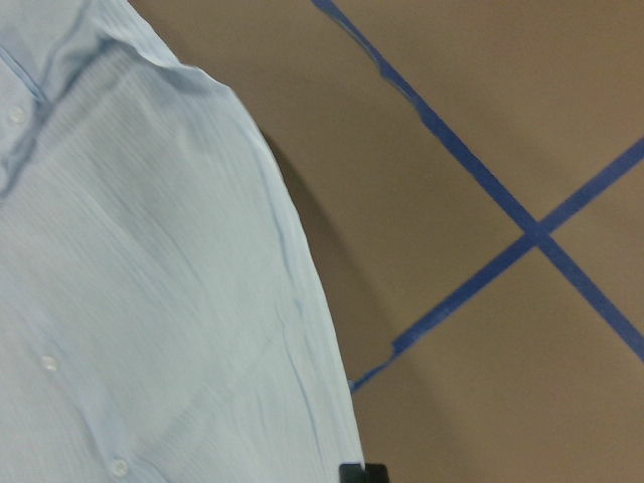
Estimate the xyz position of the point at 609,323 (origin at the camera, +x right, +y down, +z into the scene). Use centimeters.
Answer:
(18.4, 5.4, 29.9)

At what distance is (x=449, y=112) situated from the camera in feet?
1.05

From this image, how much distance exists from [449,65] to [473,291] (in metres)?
0.16

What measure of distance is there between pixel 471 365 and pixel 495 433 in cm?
5.0

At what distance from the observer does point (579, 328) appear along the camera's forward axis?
0.30m

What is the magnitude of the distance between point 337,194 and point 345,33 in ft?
0.38

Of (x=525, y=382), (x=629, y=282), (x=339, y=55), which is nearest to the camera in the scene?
(x=629, y=282)

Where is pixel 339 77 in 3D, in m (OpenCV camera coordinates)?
(0.012, -0.119, 0.341)

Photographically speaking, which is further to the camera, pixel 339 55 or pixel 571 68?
pixel 339 55

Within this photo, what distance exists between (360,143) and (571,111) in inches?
5.45

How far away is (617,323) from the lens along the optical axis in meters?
0.30

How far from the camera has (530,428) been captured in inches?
12.47

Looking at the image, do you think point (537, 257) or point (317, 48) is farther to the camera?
point (317, 48)

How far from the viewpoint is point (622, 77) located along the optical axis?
0.29 meters

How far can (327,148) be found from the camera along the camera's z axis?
0.35 metres

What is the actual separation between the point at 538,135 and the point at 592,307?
117 mm

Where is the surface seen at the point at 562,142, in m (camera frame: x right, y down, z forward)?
(0.155, -0.063, 0.300)

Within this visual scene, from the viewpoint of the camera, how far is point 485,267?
31.9 centimetres

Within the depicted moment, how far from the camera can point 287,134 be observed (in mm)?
354

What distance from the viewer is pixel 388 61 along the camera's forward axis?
1.081 feet

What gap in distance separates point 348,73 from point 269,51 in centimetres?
6.6

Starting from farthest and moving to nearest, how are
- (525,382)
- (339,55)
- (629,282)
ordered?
(339,55)
(525,382)
(629,282)
